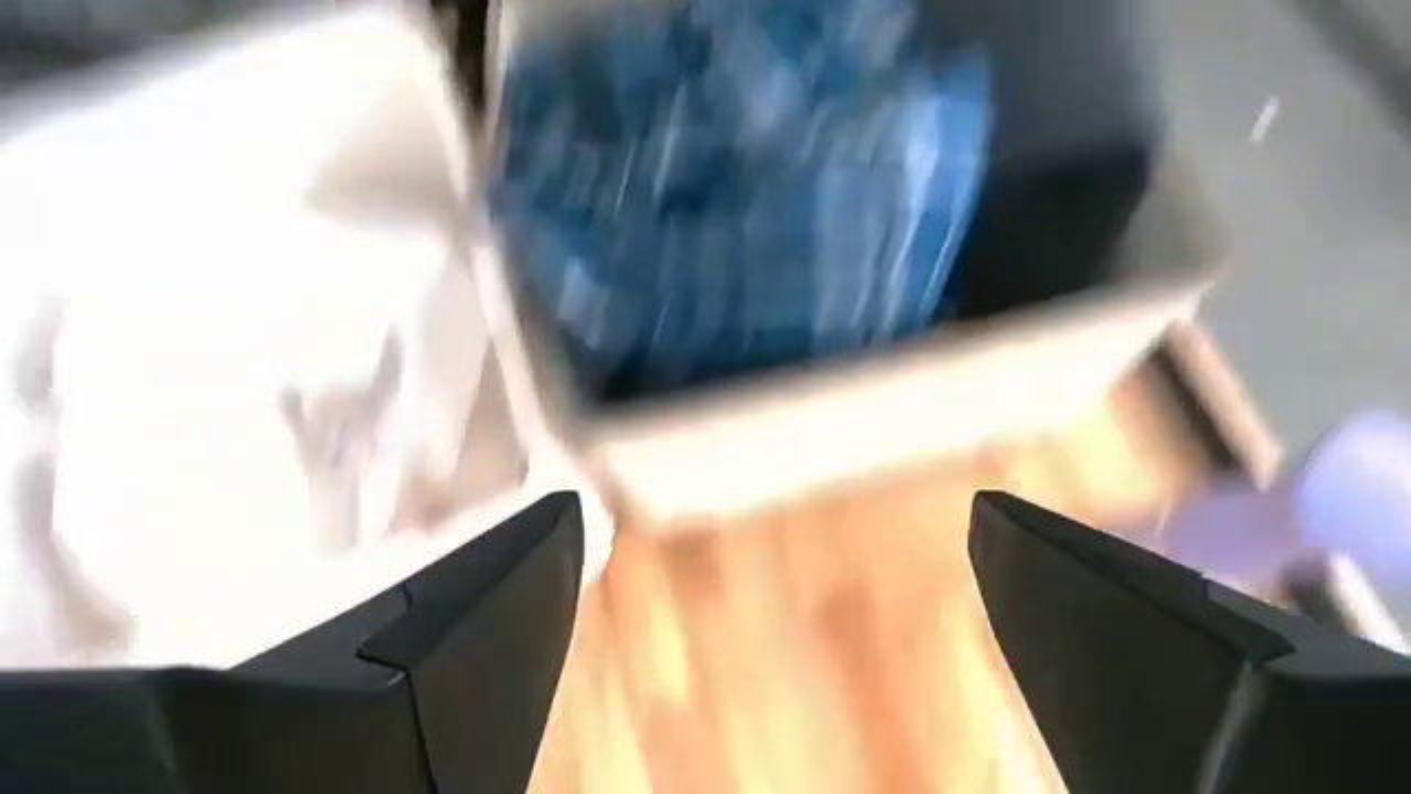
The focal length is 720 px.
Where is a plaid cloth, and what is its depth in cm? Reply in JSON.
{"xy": [737, 188], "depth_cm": 28.4}
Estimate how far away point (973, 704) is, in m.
0.431
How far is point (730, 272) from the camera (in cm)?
28.2
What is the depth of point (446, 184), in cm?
46.8
